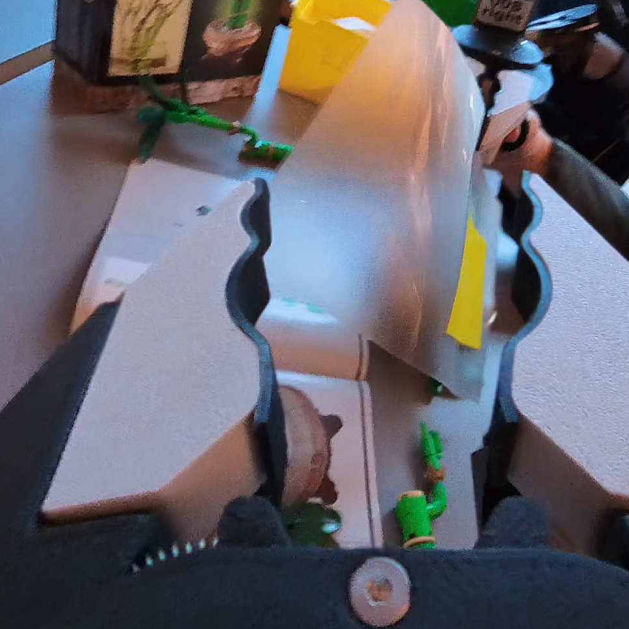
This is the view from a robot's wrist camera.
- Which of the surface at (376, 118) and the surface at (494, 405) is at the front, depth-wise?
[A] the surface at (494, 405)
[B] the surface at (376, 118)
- B
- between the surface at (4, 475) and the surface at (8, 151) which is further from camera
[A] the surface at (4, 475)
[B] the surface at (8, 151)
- B
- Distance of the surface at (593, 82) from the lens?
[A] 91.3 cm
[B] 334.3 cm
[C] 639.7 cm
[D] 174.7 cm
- A
